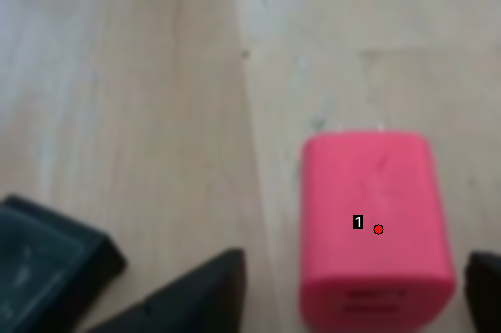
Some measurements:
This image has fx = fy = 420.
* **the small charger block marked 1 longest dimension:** 5 cm
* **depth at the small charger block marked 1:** 9 cm
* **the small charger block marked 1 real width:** 3 cm
